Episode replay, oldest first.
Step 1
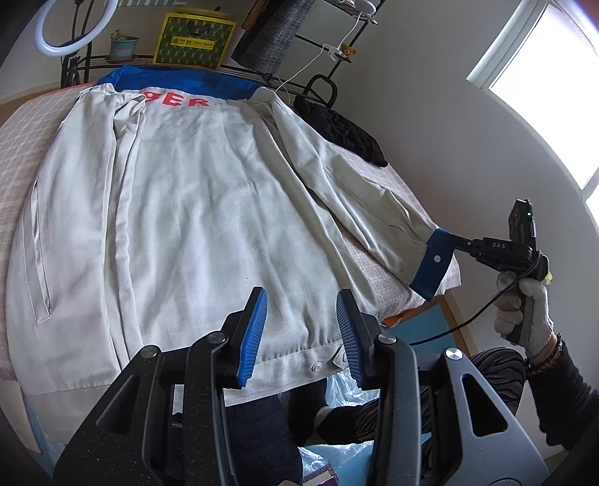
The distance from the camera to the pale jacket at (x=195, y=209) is 237mm.
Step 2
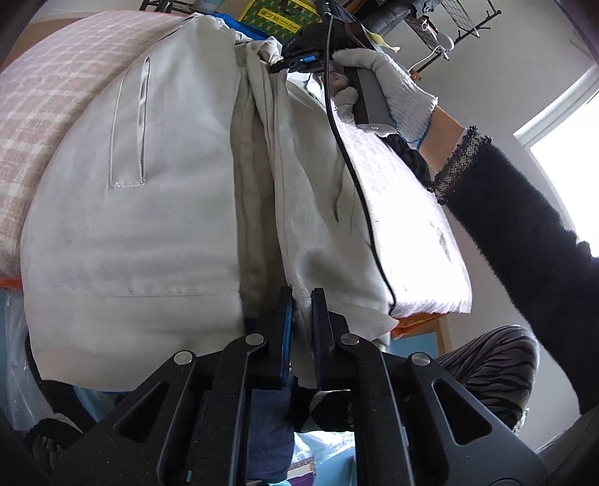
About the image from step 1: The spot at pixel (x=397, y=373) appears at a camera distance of 63mm.
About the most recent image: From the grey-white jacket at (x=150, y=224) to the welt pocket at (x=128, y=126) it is 79mm.
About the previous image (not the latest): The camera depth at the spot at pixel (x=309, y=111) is 536mm.
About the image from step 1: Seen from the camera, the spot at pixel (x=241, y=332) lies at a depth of 82mm.
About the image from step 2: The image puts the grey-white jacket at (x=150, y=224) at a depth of 99mm.
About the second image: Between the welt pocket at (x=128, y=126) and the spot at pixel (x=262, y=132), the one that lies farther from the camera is the spot at pixel (x=262, y=132).
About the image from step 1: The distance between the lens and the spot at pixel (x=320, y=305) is 232mm.
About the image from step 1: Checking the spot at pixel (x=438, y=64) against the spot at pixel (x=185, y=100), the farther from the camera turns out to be the spot at pixel (x=438, y=64).
